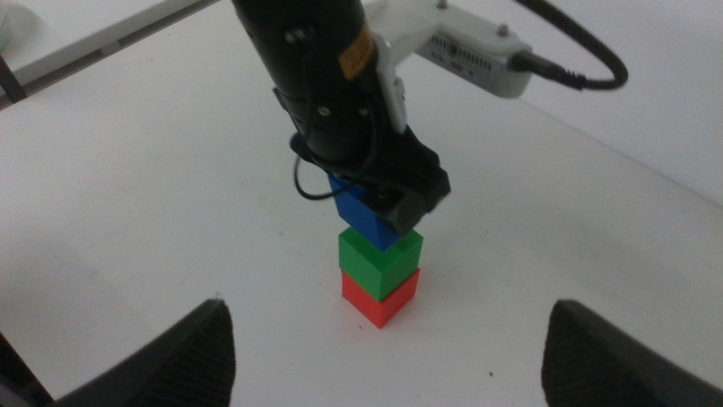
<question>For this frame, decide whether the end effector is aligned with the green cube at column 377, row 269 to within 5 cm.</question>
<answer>Nope</answer>
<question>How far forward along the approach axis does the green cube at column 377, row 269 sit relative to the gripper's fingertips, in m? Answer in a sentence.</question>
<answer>Along where the gripper points, the separation between its tips and the green cube at column 377, row 269 is 0.258 m.</answer>
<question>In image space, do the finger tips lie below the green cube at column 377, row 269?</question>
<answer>Yep.</answer>
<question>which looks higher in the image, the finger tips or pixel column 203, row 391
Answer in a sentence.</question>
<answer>In the image, the finger tips appear higher than pixel column 203, row 391.</answer>
